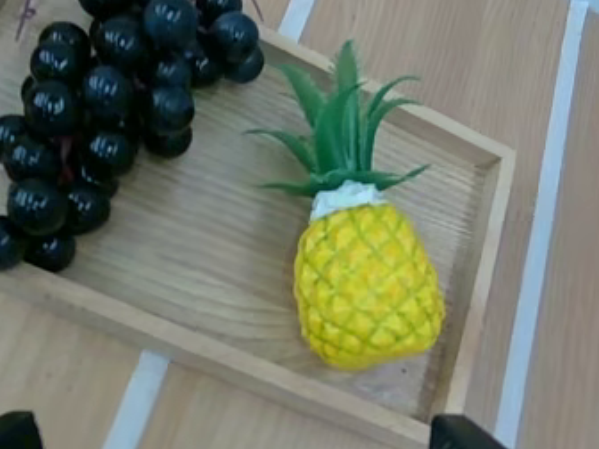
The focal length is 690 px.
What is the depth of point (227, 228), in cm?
31.0
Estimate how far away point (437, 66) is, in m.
0.39
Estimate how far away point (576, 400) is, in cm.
34.8
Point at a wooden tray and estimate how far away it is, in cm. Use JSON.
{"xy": [186, 275], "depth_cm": 29.7}
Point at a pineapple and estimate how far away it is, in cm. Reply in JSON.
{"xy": [368, 294], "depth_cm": 26.0}
